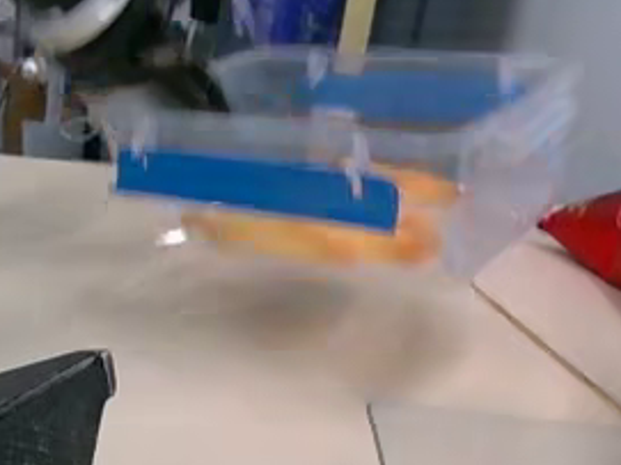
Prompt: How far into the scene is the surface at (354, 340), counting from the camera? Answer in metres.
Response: About 0.463 metres.

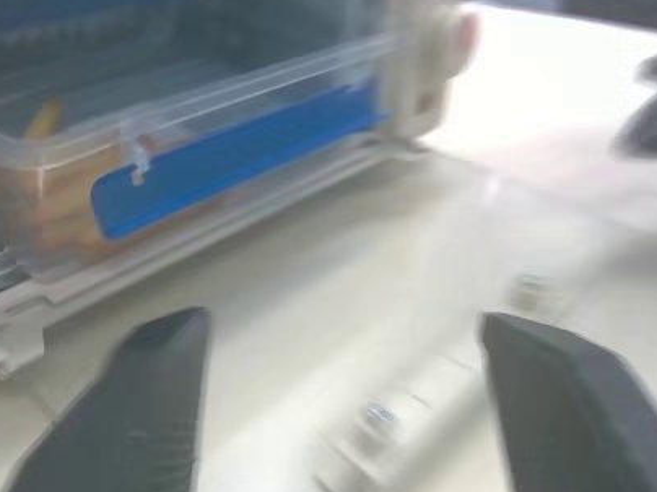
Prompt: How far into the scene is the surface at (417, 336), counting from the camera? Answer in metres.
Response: About 0.267 metres.

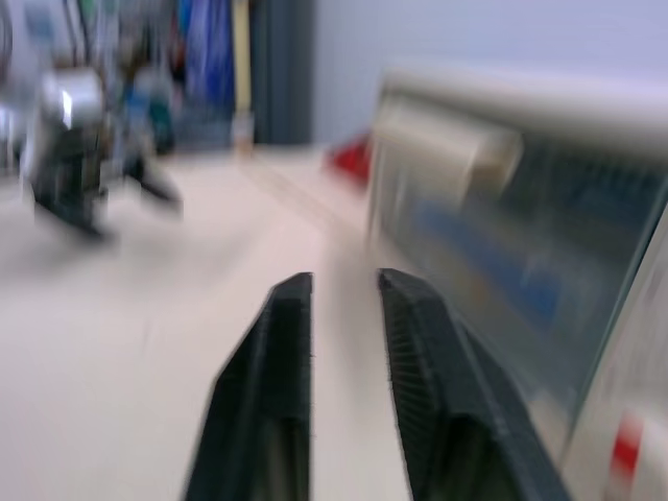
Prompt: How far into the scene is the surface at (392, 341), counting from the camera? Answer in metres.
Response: About 0.077 metres.

